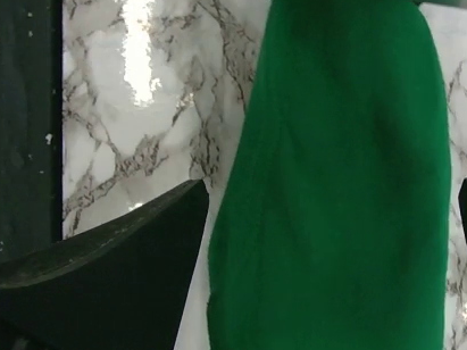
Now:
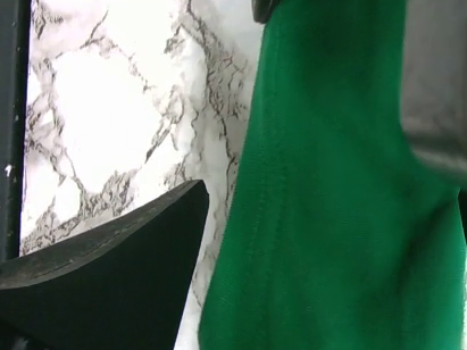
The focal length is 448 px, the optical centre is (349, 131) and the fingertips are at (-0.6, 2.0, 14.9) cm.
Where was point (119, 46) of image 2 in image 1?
[143, 23]
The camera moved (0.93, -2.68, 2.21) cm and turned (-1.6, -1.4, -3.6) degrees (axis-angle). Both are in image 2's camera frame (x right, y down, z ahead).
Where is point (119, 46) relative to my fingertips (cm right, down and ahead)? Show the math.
In image 1: (143, 23)
Lens distortion: small
Corrected for the turn = (143, 23) rotated by (1.6, 1.4, 3.6) degrees = (162, -1)
Shift in y = -1 - 46 = -47 px
Pixels from centre = -1 - 131 = -132 px
Depth = (focal length × move down - pixels from centre × move ahead) / shift = (448 × (-2.68) - (-132) × 2.21) / (-47) = (-1200.64 - (-291.72)) / (-47) = -908.92 / (-47) = 19.3 cm
Right of the camera = (x - centre x) × depth / focal length = (119 - 349) × 19.3 / 448 = -9.9 cm
Down from the camera = (y - centre y) × depth / focal length = (46 - 131) × 19.3 / 448 = -3.7 cm
Offset = (right, down, depth) - fingertips = (-9.9, -3.7, 19.3) - (-0.6, 2.0, 14.9) = (-9.3, -5.7, 4.4) cm
Between the fingers? no
